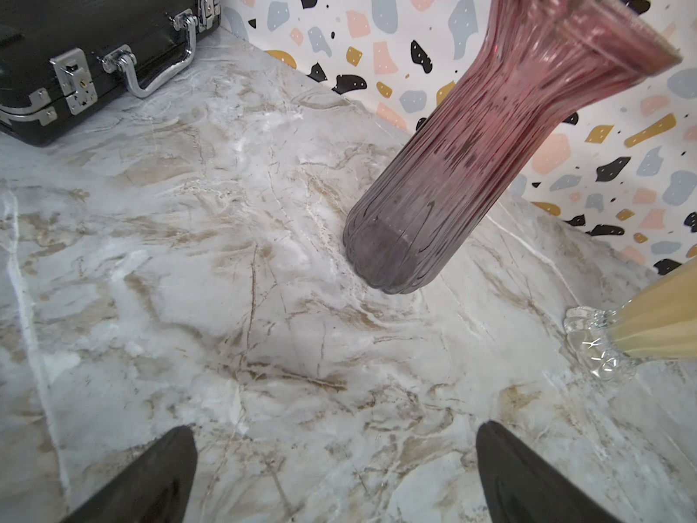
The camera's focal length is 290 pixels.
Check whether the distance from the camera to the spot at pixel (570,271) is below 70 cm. yes
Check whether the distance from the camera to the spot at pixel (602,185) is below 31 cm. no
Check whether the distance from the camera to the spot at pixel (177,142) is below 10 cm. no
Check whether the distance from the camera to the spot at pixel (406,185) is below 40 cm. yes
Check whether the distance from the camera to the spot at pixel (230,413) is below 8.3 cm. no
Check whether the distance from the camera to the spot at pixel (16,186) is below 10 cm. no
